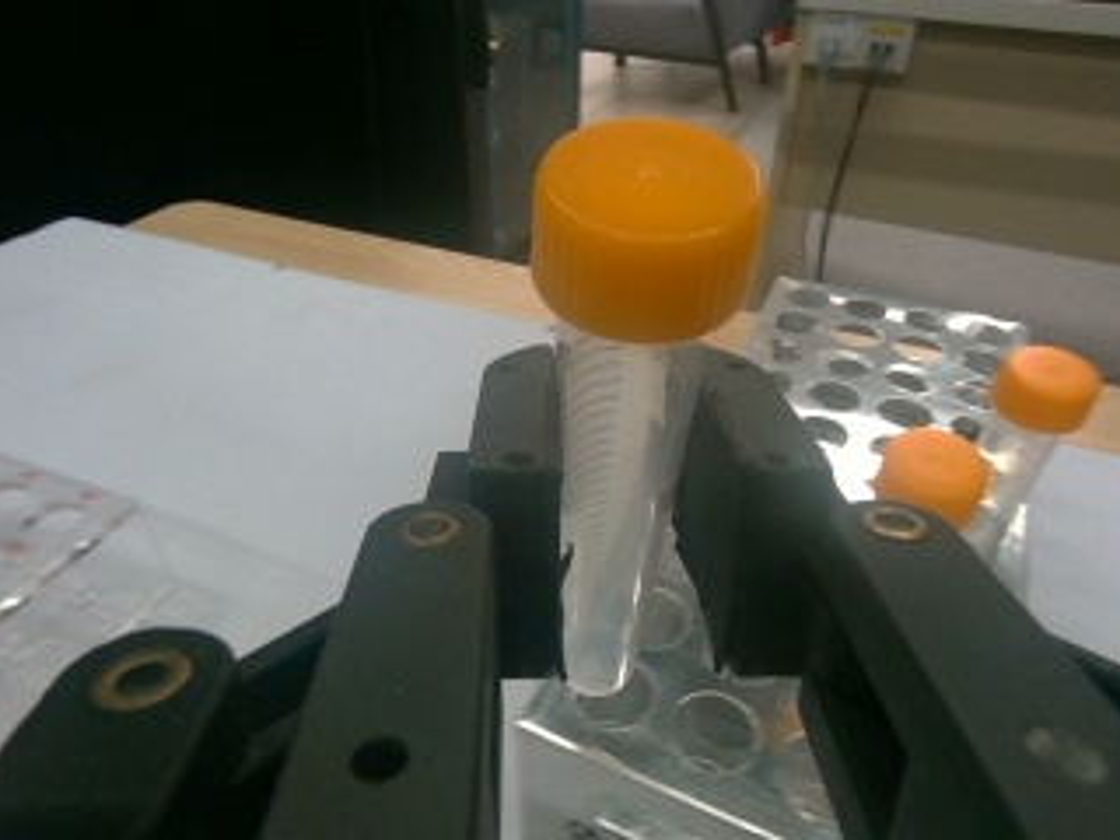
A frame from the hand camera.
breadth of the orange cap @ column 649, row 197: 1.8 cm
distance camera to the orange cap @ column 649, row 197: 6.0 cm
